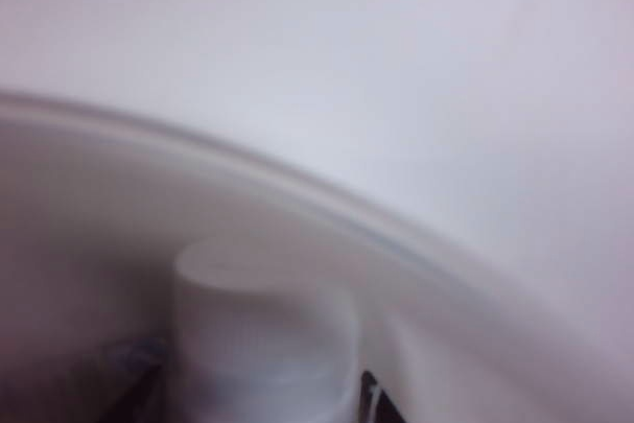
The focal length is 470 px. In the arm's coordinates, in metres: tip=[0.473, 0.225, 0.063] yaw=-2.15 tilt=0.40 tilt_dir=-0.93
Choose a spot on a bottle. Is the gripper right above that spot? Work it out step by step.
Bottle: pixel (264, 322)
Going straight down, the gripper lands at: (260, 350)
Gap right in the image ≈ 0.001 m
Gap up in the image ≈ 0.006 m
Image right, in the arm's axes = (cos(yaw), sin(yaw)) = (cos(-2.15), sin(-2.15)) = (-0.547, -0.837)
Image up, in the arm's axes = (-sin(yaw), cos(yaw)) = (0.837, -0.547)
Move = gap right * image right + gap up * image up = 0.001 * (-0.547, -0.837) + 0.006 * (0.837, -0.547) = (0.004, -0.004) m
Goal = tip + move = (0.473, 0.225) + (0.004, -0.004) = (0.477, 0.221) m
Length of the move = sqrt(0.004^2 + (-0.004)^2) = 0.006 m
Lined up (within 0.02 m)? 0.006 < 0.02, so yes
